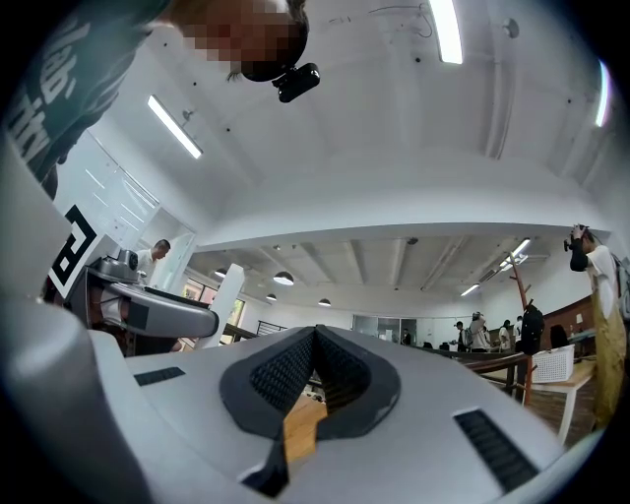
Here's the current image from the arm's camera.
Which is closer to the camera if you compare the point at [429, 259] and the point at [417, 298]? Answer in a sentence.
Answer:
The point at [429, 259] is closer to the camera.
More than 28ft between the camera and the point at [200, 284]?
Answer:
no
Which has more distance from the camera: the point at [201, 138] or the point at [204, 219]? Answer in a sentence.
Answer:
That's the point at [204, 219].
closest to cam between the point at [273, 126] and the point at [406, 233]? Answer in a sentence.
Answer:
Pretty sure it's the point at [406, 233].
